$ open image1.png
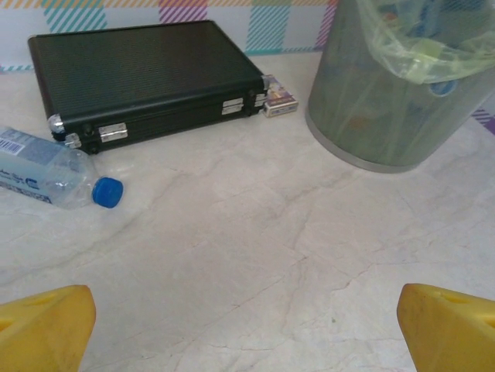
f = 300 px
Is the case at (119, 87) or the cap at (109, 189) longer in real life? the case
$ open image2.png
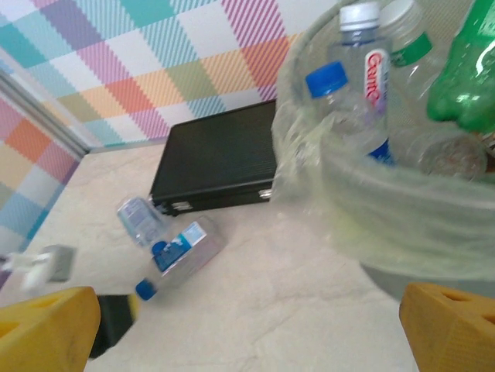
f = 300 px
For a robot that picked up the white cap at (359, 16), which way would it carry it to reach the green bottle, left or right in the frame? right
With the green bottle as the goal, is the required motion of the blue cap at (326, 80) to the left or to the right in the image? right
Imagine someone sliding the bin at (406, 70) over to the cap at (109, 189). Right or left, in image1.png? left
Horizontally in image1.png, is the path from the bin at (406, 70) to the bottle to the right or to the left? left
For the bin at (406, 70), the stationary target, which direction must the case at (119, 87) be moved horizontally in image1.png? right
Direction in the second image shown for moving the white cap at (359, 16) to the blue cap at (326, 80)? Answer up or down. down
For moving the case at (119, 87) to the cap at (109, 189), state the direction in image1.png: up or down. down
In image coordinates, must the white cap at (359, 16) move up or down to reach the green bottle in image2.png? down
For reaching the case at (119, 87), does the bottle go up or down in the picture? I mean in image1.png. up
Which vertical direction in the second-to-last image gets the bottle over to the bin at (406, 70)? up
